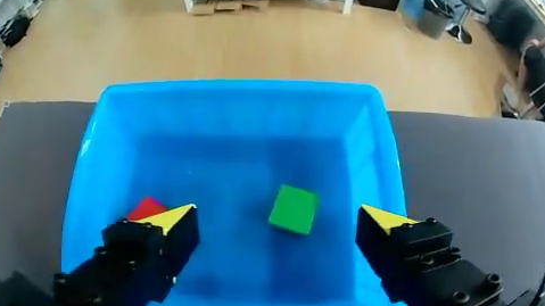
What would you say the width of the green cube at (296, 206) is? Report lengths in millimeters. ~32mm
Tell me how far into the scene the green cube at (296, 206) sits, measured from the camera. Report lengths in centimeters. ~17.7cm
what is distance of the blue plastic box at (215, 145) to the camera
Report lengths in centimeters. ~21.5cm
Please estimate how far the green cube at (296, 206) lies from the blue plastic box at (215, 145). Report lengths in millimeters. ~93mm
